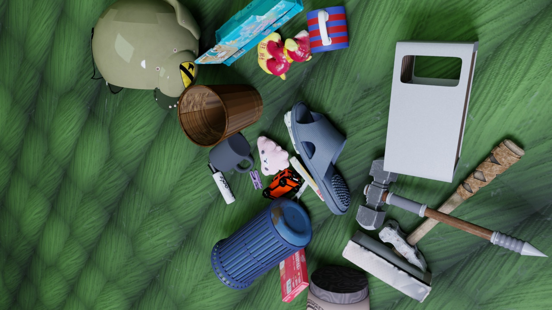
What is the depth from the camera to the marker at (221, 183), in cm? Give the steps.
Edge pixels: (210, 162), (231, 203)
True size parallel to the image plane ≈ 12.4 cm
Size in the image = √((231 − 210)² + (203 − 162)²) = 46 px
Focal length ≈ 400 px
Distance = focal length × true size / size in the image = 400 × 12.4 / 46 = 107.8 cm
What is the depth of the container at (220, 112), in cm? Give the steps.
Edge pixels: (177, 109), (262, 109)
True size parallel to the image plane ≈ 19.4 cm
Size in the image = 262 − 177 = 85 px
Distance = focal length × true size / size in the image = 400 × 19.4 / 85 = 91.3 cm
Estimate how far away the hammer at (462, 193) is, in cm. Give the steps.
Edge pixels: (510, 139), (405, 258)
True size parallel to the image plane ≈ 30.8 cm
Size in the image = √((510 − 405)² + (258 − 139)²) = 159 px
Distance = focal length × true size / size in the image = 400 × 30.8 / 159 = 77.5 cm
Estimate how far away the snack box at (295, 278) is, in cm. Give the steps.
Edge pixels: (303, 249), (283, 301)
True size parallel to the image plane ≈ 13.6 cm
Size in the image = √((303 − 283)² + (301 − 249)²) = 56 px
Distance = focal length × true size / size in the image = 400 × 13.6 / 56 = 97.1 cm
